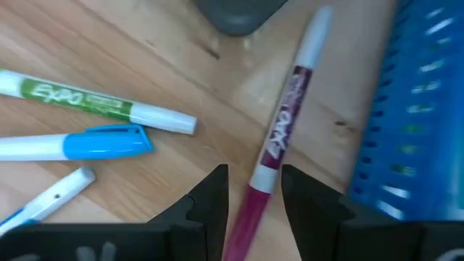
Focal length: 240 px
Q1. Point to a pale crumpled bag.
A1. I can't tell, because I don't see any pale crumpled bag.

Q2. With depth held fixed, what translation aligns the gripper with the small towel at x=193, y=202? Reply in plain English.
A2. I don't see any small towel in this image.

